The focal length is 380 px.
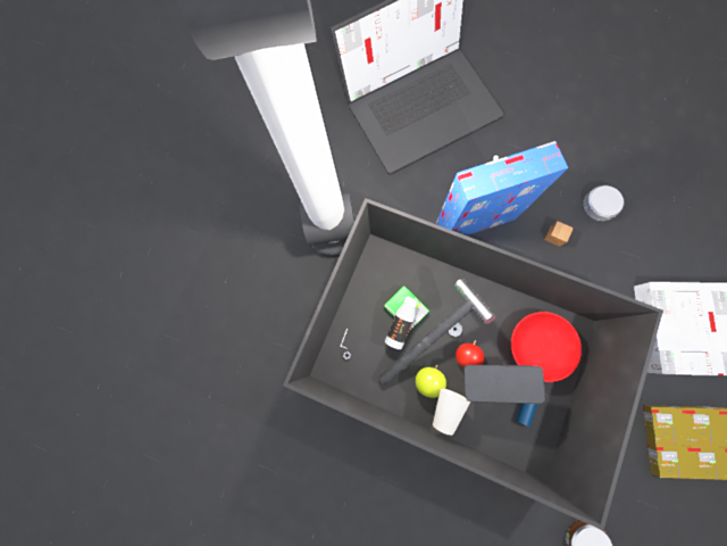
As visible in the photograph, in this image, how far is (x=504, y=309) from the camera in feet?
3.046

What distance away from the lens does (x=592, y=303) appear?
2.625ft

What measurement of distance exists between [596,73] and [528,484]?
106.1 centimetres

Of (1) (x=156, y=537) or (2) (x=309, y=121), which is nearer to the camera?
(2) (x=309, y=121)

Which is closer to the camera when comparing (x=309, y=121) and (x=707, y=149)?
(x=309, y=121)

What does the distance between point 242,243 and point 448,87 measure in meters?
0.707

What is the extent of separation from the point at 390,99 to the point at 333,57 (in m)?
0.222

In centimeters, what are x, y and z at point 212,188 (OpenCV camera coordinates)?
(-41.1, -23.1, 103.4)

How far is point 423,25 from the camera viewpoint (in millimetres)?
951

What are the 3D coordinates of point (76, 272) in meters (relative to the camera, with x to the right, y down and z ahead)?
(-0.761, -0.002, 1.005)

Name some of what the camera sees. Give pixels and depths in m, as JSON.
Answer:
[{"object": "box", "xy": [500, 189], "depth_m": 0.696}, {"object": "bowl", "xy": [546, 345], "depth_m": 0.903}, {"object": "bottle", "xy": [401, 323], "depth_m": 0.870}, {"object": "laptop", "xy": [411, 79], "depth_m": 1.058}]

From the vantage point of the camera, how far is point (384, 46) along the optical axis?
94.9 centimetres

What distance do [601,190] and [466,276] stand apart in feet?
1.308

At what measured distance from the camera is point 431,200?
3.271 ft

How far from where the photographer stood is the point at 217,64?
1113 mm

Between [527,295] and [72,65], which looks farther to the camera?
[72,65]

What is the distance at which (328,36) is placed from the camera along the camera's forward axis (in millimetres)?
1113

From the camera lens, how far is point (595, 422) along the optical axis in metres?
0.756
